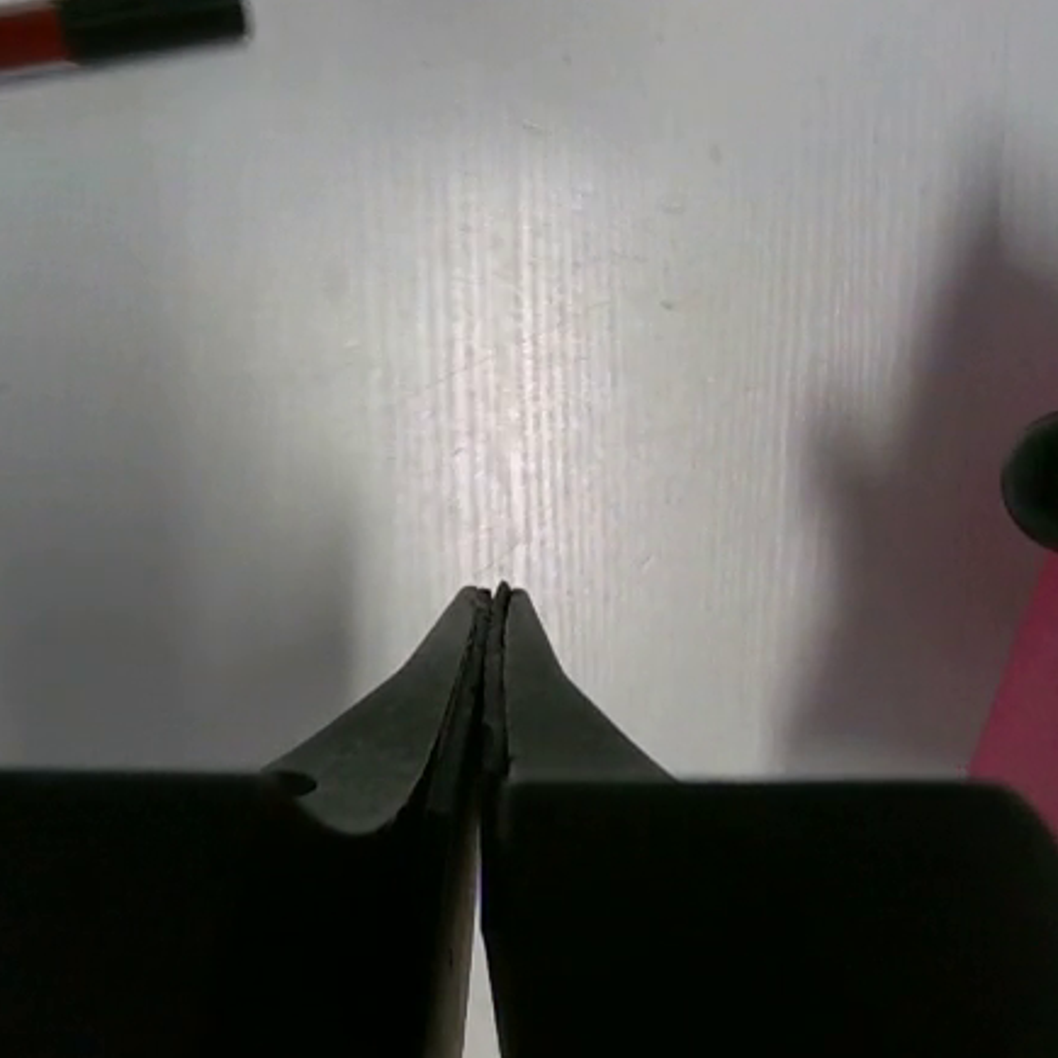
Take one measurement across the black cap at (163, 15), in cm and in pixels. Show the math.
Real size ≈ 3.8 cm
Endpoints: (63, 32), (241, 3)
Size in the image = √((241 − 63)² + (32 − 3)²) = 180 px
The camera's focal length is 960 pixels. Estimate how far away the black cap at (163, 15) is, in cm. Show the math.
Distance = focal length × real size ÷ size in the image = 960 × 3.8 ÷ 180 = 20.3 cm
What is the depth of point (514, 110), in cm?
23.0
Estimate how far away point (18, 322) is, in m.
0.210
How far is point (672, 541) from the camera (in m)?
0.249
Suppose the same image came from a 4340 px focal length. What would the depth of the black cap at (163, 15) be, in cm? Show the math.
Distance = focal length × real size ÷ size in the image = 4340 × 3.8 ÷ 180 = 91.6 cm
